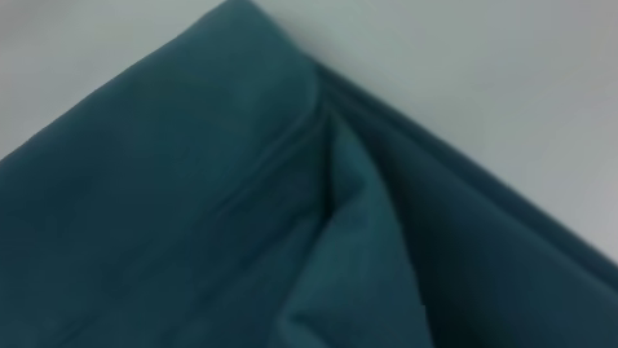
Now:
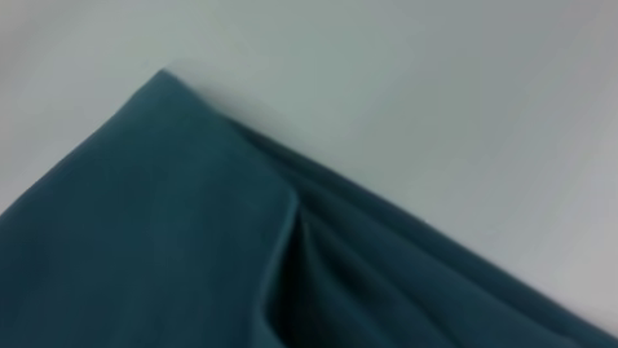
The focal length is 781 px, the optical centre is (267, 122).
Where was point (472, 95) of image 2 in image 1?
[571, 43]
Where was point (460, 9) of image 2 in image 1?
out of view
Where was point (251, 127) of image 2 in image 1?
[332, 63]
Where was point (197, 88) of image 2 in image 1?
[275, 21]
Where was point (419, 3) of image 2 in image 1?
out of view
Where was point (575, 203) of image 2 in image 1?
out of view
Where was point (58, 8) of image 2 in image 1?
out of view
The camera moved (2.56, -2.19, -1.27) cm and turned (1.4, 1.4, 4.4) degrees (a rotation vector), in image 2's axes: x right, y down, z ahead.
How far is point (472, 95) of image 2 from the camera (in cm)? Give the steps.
Match in image 1: (571, 43)
Lens distortion: small
With the camera's turn undone = (571, 43) rotated by (-1.4, -1.4, -4.4) degrees = (542, 41)
Disparity in x = 542 - 472 = 70 px
Pixels from centre = 542 - 267 = 275 px
Depth = (focal length * move right - pixels from centre * move ahead) / disparity = (781 * 2.56 - 275 * (-1.27)) / 70 = (1999.36 - (-349.25)) / 70 = 2348.61 / 70 = 33.6 cm
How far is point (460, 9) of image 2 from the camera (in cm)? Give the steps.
Match in image 1: out of view, so can't triangulate
Depth by eye ~ 36.8 cm
